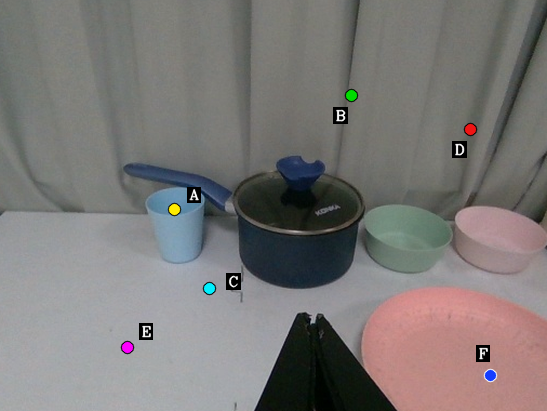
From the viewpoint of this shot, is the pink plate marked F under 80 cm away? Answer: Yes
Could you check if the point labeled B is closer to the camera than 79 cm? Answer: Yes
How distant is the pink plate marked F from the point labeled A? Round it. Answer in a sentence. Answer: The 3D distance between the point labeled A and the pink plate marked F comes to 43 cm.
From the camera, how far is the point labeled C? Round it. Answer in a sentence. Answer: The point labeled C appears at a camera distance of 54 cm.
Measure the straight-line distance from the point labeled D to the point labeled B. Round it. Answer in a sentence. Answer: The distance separating the point labeled D and the point labeled B is roughly 18 cm.
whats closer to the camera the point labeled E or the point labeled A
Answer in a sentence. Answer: Of the point labeled E and the point labeled A, the lower depth value goes to the point labeled E.
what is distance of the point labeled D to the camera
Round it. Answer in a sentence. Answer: Along the camera's viewing axis, the point labeled D is 60 cm out.
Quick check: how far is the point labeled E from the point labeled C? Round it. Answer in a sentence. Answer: The point labeled E and the point labeled C are 13 cm apart.
